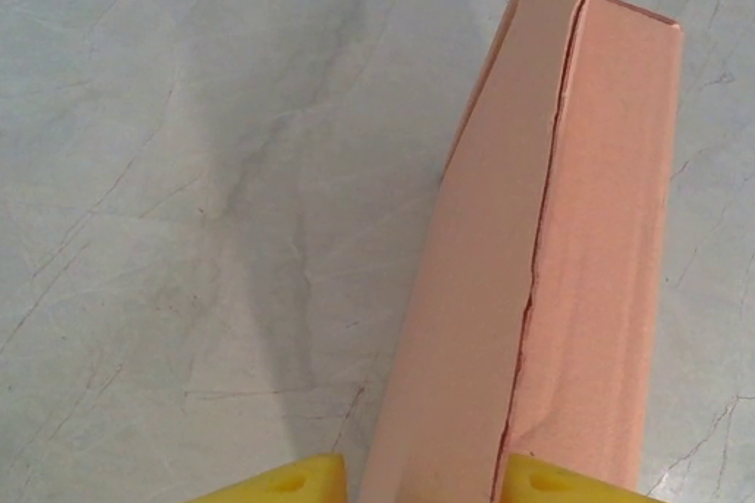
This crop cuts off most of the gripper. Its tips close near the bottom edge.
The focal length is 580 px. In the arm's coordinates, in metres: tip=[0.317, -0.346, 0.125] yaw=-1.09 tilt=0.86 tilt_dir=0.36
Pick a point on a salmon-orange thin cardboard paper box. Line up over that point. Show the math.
Salmon-orange thin cardboard paper box: at (585, 222)
Spot straight below the gripper: (417, 486)
Gap right in the image: about 0.032 m
Gap up in the image: about 0.046 m
Image right, in the arm's axes = (cos(yaw), sin(yaw)) = (cos(-1.09), sin(-1.09)) = (0.462, -0.887)
Image up, in the arm's axes = (-sin(yaw), cos(yaw)) = (0.887, 0.462)
Move = gap right * image right + gap up * image up = 0.032 * (0.462, -0.887) + 0.046 * (0.887, 0.462) = (0.056, -0.007) m
Target = tip + move = (0.317, -0.346) + (0.056, -0.007) = (0.373, -0.353) m
Length of the move = sqrt(0.056^2 + (-0.007)^2) = 0.056 m
Already lined up (within 0.02 m)? 0.056 >= 0.02, so no
